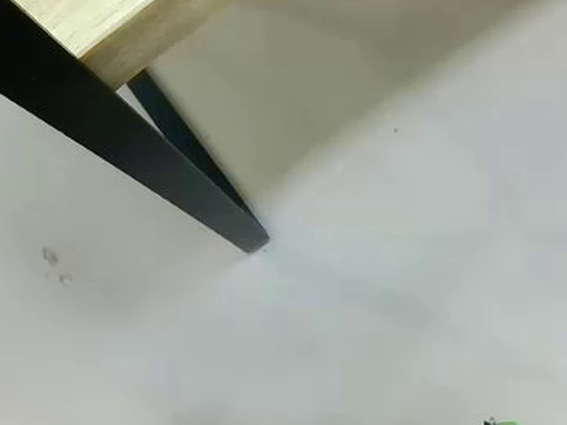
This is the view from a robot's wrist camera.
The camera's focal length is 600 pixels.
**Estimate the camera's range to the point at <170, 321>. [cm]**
Approximately 24.3 cm.

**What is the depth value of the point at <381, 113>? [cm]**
Approximately 25.0 cm.

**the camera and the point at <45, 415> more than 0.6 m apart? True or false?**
False.

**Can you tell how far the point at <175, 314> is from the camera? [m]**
Approximately 0.244 m.

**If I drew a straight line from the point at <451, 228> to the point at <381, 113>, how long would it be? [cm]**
Approximately 5.6 cm.

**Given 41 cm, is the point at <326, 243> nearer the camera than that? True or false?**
True.

